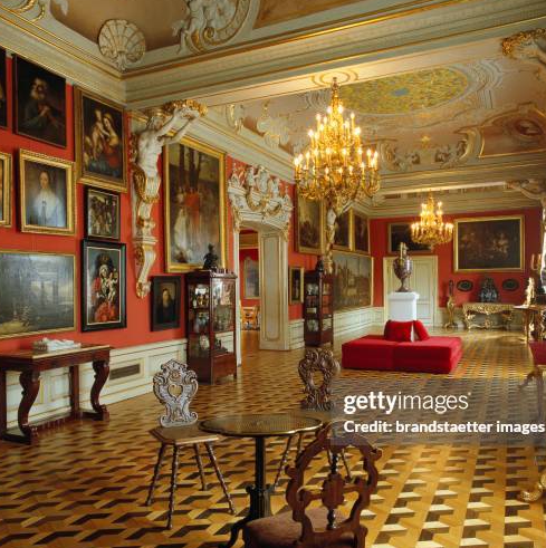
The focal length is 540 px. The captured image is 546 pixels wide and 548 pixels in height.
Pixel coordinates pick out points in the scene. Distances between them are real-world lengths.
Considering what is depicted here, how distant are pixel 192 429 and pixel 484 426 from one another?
4112 mm

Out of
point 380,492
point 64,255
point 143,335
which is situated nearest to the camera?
point 380,492

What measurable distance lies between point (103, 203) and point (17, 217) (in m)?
1.64

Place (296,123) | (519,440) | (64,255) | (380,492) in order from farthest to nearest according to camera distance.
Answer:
(296,123) > (64,255) > (519,440) > (380,492)

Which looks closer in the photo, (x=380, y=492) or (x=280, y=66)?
(x=380, y=492)

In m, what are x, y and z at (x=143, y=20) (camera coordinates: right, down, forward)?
(-1.96, -3.83, 8.36)

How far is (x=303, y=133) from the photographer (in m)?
14.4

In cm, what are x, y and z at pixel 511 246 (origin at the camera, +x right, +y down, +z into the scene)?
(911, -105, 2072)

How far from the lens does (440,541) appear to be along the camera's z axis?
3.82 meters

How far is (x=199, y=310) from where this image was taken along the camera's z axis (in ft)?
33.5

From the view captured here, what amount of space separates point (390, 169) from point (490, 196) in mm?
5206

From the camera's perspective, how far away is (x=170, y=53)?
8.63 m

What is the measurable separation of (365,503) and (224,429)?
1378 millimetres

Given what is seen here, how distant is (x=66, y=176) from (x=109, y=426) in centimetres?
362

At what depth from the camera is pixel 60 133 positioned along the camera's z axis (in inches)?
308

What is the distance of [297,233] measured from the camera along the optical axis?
1533cm

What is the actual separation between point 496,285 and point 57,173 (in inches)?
699

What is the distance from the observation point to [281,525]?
2941 mm

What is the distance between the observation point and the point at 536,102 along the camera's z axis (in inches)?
493

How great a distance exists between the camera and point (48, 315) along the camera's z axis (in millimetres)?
7488

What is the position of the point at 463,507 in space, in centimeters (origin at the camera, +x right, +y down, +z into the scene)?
(160, 196, 446)

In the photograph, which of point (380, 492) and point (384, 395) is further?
point (384, 395)

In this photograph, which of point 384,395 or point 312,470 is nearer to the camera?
point 312,470
